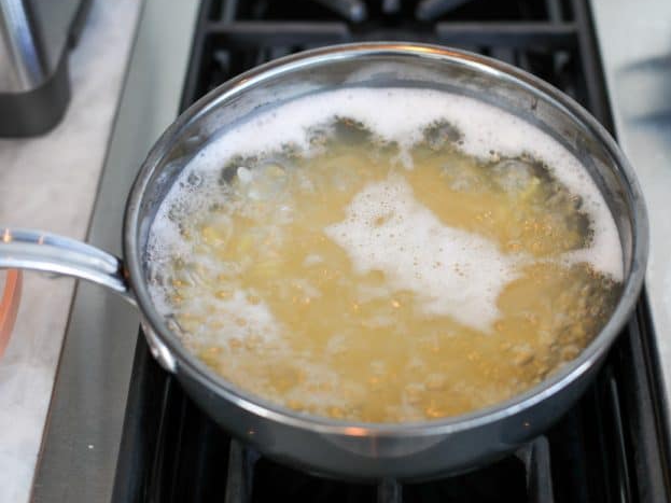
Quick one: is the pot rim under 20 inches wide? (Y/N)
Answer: Y
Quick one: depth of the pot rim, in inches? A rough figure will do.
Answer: 26 inches
